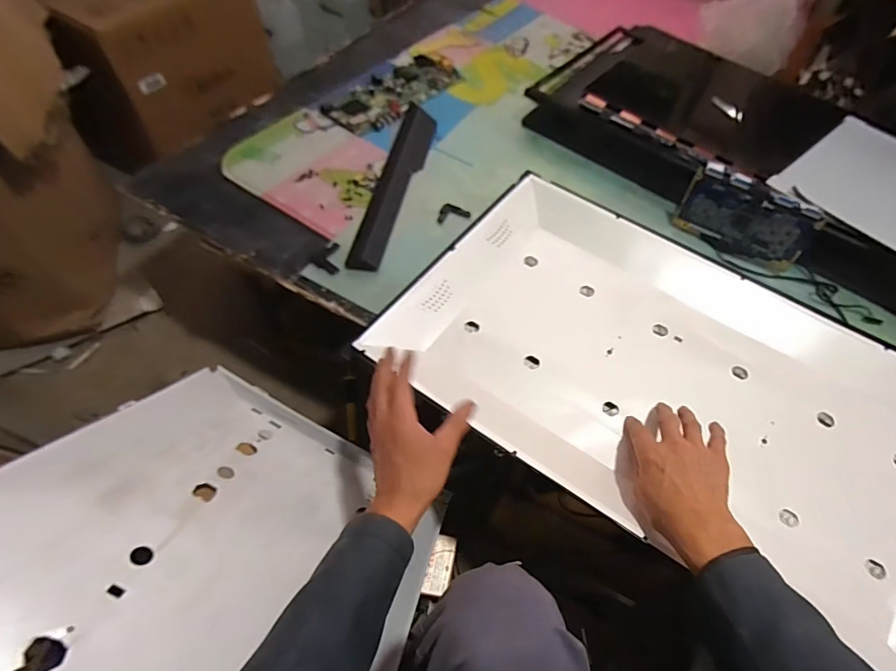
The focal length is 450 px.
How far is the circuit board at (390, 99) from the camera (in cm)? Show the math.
Opposite edges: (338, 125), (448, 61)
Actual size ≈ 24.1 cm
Size in pixels = √((448 − 338)² + (125 − 61)²) = 127 px
Depth = focal length × actual size ÷ size in pixels = 450 × 24.1 ÷ 127 = 85.4 cm
